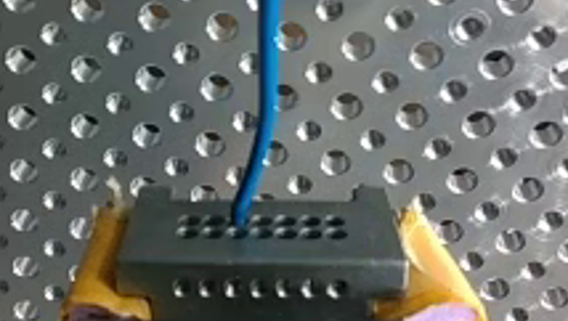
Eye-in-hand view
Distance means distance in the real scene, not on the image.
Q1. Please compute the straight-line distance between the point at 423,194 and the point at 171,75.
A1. Around 3.5 inches.

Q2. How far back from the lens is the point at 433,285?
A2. Around 4.6 inches.

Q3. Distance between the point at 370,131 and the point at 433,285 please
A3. Around 5.2 inches.

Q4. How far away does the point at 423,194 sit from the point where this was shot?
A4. Around 10.3 inches.

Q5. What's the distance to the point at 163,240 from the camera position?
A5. Around 4.7 inches.

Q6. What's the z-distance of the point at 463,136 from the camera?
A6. Around 9.7 inches.

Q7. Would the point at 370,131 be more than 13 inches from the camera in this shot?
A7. No.

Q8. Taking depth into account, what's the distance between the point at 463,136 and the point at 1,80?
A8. Around 5.6 inches.

